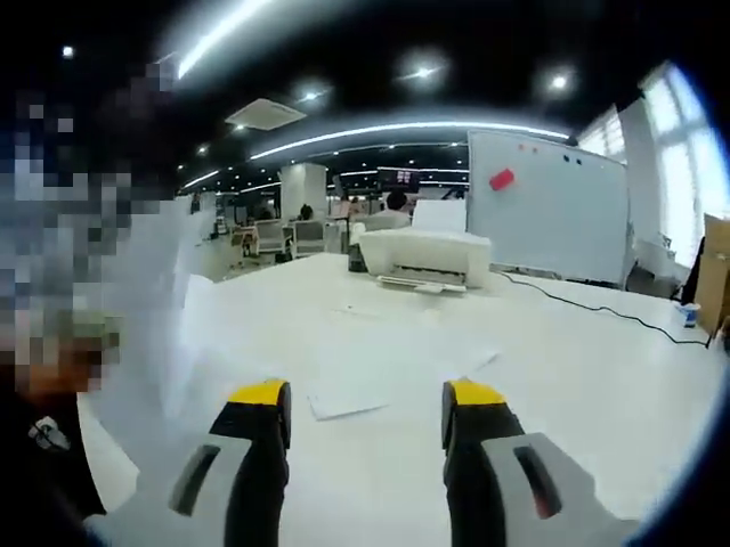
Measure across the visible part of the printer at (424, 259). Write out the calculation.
True size ≈ 40.9 cm
Edges: (362, 254), (489, 266)
Size in the image = √((489 − 362)² + (266 − 254)²) = 128 px
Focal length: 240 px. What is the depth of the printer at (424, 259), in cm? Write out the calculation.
Distance = focal length × true size ÷ size in the image = 240 × 40.9 ÷ 128 = 76.7 cm
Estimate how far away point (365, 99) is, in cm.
284.3
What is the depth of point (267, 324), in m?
0.461
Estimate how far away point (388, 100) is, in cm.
286.9
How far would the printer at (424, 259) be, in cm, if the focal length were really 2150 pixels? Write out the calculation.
Distance = focal length × true size ÷ size in the image = 2150 × 40.9 ÷ 128 = 687.0 cm
